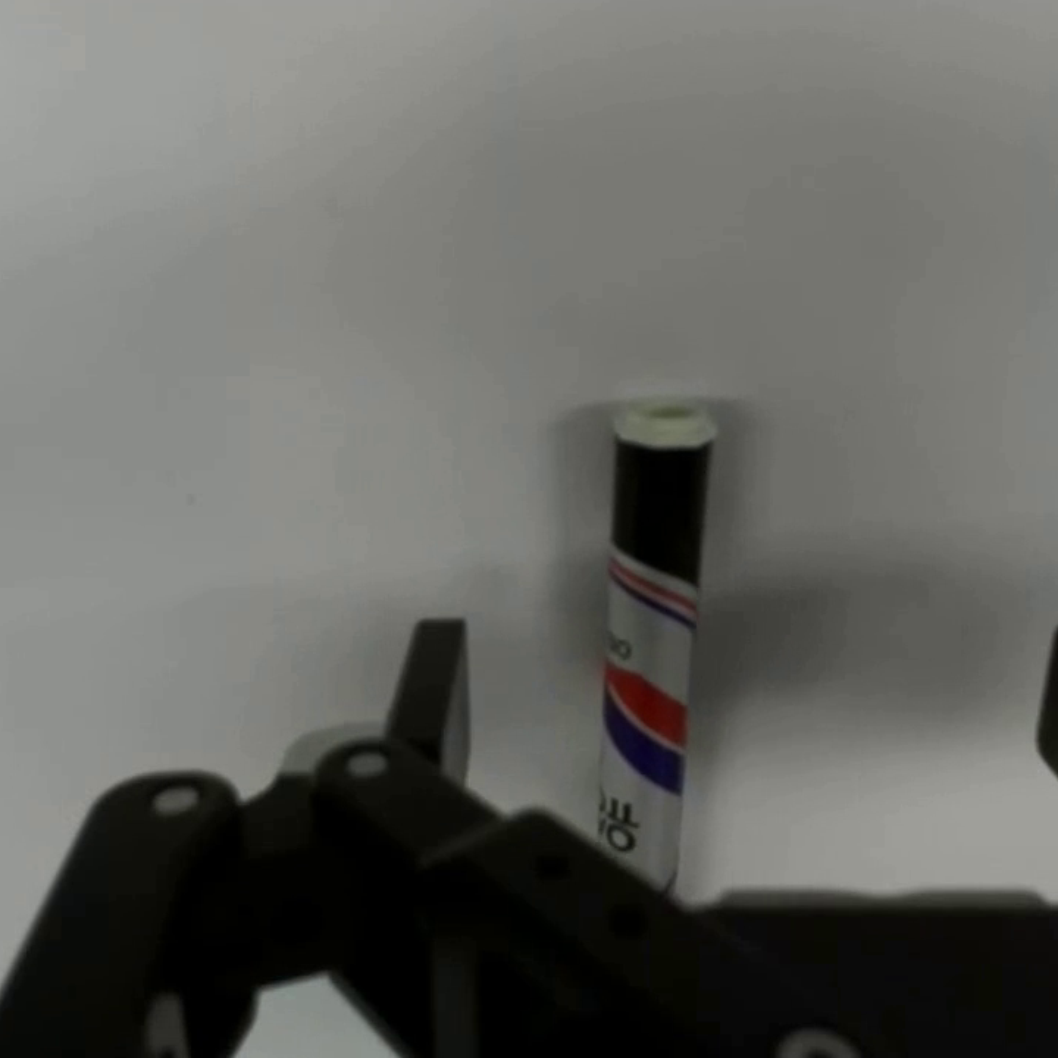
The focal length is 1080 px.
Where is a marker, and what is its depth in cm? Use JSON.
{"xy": [663, 428], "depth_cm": 16.8}
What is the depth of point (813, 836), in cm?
21.4
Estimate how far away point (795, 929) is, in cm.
9.4
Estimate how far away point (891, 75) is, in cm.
16.2
